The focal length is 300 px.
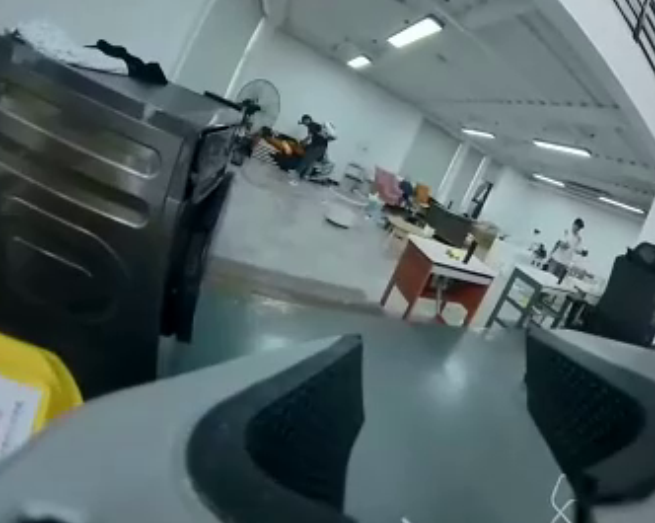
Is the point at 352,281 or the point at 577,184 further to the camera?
the point at 577,184

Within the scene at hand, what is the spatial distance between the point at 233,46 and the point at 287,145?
2341 millimetres

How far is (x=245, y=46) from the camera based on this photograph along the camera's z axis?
4736mm

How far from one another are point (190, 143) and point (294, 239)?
286.8 centimetres

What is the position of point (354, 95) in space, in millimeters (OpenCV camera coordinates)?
(381, -3444, 5714)

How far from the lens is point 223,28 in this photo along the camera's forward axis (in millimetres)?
3062

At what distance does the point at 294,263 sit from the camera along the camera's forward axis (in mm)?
2859

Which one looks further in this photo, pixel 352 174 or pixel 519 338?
pixel 352 174

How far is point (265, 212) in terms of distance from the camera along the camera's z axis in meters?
3.771

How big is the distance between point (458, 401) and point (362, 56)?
17.470 feet

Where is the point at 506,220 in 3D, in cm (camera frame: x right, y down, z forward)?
(365.4, -76.4, 538.9)

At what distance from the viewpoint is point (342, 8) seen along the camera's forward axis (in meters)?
3.463

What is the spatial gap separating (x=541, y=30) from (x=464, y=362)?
9.288ft

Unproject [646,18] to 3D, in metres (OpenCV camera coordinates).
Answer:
(2.944, -2.338, 1.124)

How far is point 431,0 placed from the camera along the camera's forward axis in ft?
6.989

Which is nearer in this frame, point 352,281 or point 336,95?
point 352,281

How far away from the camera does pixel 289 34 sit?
5159 mm

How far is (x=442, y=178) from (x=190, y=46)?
511.9 centimetres

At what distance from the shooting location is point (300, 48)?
5.278 metres

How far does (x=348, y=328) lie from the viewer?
1.684 m

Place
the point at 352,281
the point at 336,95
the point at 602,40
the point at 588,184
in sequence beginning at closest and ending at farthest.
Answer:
the point at 602,40 < the point at 352,281 < the point at 588,184 < the point at 336,95

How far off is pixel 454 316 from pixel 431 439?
1424mm

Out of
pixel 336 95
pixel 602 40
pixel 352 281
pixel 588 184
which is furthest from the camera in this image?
pixel 336 95
